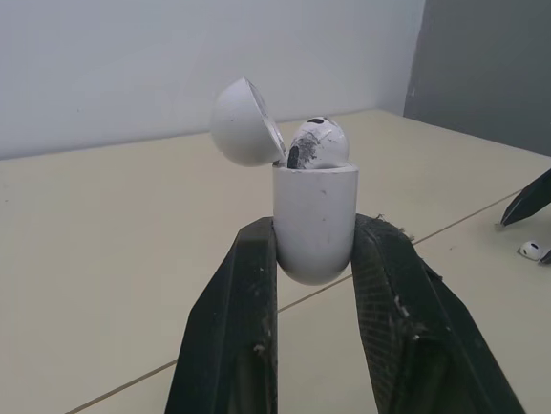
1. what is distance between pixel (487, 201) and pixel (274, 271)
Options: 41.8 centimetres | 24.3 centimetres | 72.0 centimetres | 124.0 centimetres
41.8 centimetres
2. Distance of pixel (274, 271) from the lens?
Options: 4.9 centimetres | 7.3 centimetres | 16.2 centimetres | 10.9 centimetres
7.3 centimetres
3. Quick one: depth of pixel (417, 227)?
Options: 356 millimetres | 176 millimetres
356 millimetres
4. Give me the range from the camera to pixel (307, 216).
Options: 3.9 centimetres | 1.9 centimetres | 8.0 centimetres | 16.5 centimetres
8.0 centimetres
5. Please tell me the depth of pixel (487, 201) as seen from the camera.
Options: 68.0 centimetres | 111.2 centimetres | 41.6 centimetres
41.6 centimetres
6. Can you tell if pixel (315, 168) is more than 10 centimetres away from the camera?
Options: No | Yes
No
